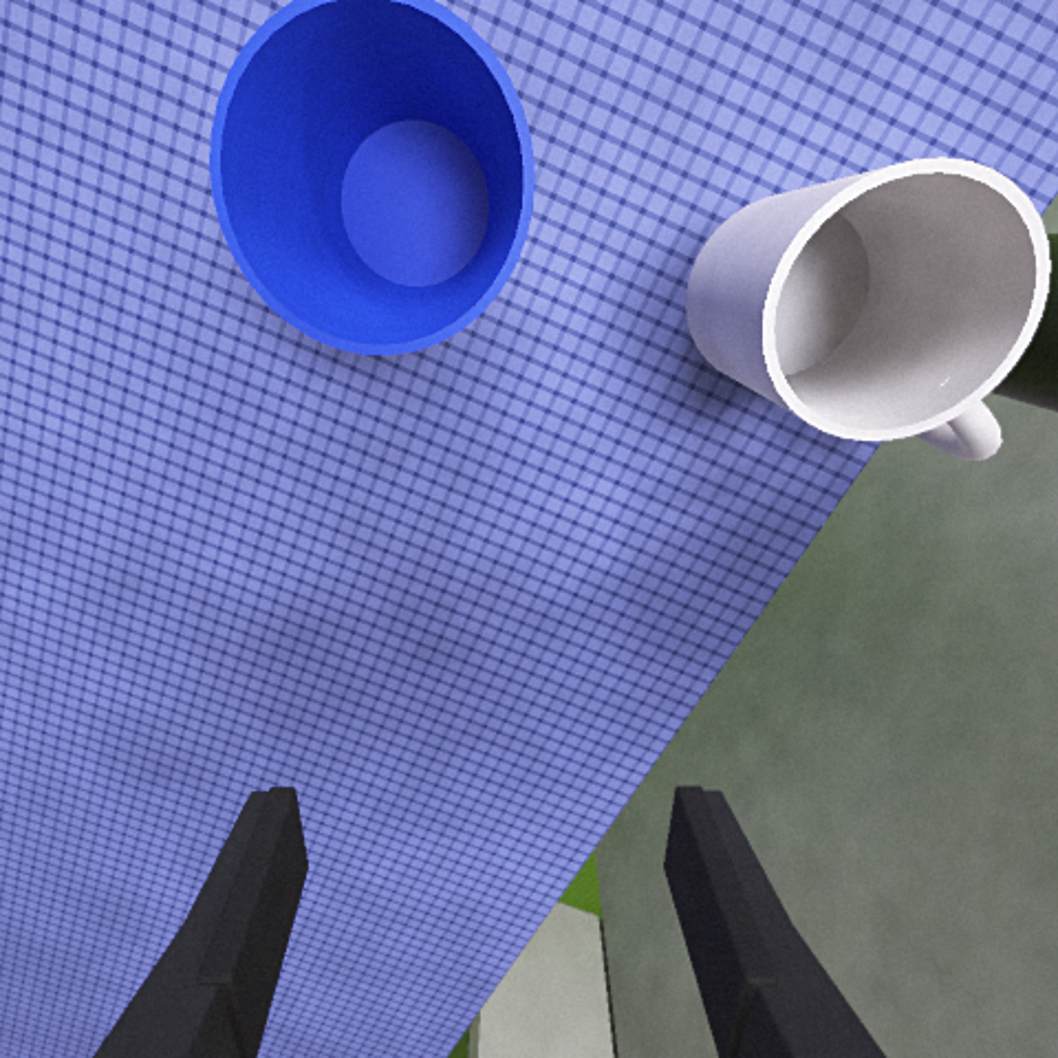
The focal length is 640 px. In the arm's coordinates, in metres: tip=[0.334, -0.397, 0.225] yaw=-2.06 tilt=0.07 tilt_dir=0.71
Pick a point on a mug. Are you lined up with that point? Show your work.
Mug: at (878, 300)
Where the gripper would land: (509, 495)
Offset right in the image ≈ 0.135 m
Offset up in the image ≈ 0.083 m
Image right, in the arm's axes = (cos(yaw), sin(yaw)) = (cos(-2.06), sin(-2.06)) = (-0.470, -0.883)
Image up, in the arm's axes = (-sin(yaw), cos(yaw)) = (0.883, -0.470)
Move = offset right × image right + offset up × image up = 0.135 × (-0.470, -0.883) + 0.083 × (0.883, -0.470) = (0.010, -0.158) m
Target = tip + move = (0.334, -0.397) + (0.010, -0.158) = (0.344, -0.555) m
Distance to move = √(0.010² + (-0.158)²) = 0.158 m
Lined up (within 0.02 m)? 0.158 ≥ 0.02, so no
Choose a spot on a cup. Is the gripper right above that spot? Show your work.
Cup: at (371, 170)
Where the gripper would land: (509, 495)
Offset right in the image ≈ -0.052 m
Offset up in the image ≈ 0.130 m
Image right, in the arm's axes = (cos(yaw), sin(yaw)) = (cos(-2.06), sin(-2.06)) = (-0.470, -0.883)
Image up, in the arm's axes = (-sin(yaw), cos(yaw)) = (0.883, -0.470)
Move = offset right × image right + offset up × image up = -0.052 × (-0.470, -0.883) + 0.130 × (0.883, -0.470) = (0.139, -0.015) m
Target = tip + move = (0.334, -0.397) + (0.139, -0.015) = (0.473, -0.412) m
Distance to move = √(0.139² + (-0.015)²) = 0.140 m
Lined up (within 0.02 m)? 0.140 ≥ 0.02, so no
